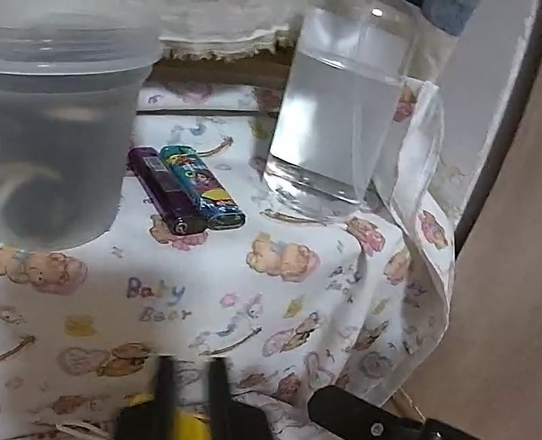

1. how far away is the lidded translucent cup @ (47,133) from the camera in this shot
Relative to the camera, the lidded translucent cup @ (47,133) sits at a depth of 6.0 inches.
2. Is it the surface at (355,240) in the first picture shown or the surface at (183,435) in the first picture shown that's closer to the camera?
Depth-wise, of the surface at (355,240) in the first picture shown and the surface at (183,435) in the first picture shown, the nearer is the surface at (183,435) in the first picture shown.
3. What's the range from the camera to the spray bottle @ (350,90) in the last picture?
The camera is separated from the spray bottle @ (350,90) in the last picture by 10.2 inches.
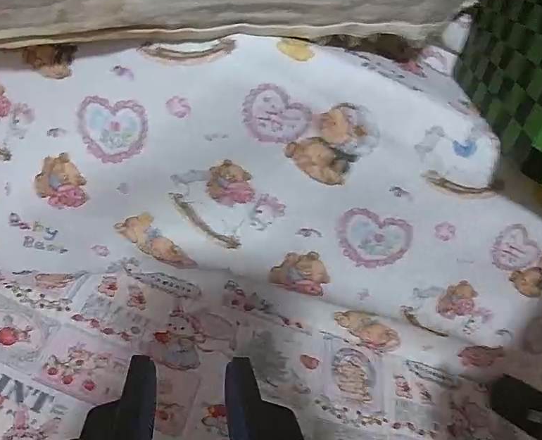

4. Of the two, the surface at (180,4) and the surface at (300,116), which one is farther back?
Comparing the surface at (180,4) with the surface at (300,116), the object at greater depth is the surface at (300,116).
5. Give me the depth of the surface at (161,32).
The scene depth at the surface at (161,32) is 6.2 inches.
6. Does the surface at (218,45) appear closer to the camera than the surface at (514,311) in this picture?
Yes
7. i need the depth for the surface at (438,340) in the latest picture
The scene depth at the surface at (438,340) in the latest picture is 9.3 inches.
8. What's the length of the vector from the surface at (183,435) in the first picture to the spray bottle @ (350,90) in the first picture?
The surface at (183,435) in the first picture and the spray bottle @ (350,90) in the first picture are 9.0 inches apart.
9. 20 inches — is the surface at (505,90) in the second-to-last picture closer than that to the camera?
Yes
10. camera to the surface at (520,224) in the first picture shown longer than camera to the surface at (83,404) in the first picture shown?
Yes
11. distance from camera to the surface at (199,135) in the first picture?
The photo places the surface at (199,135) in the first picture at a depth of 11.5 inches.
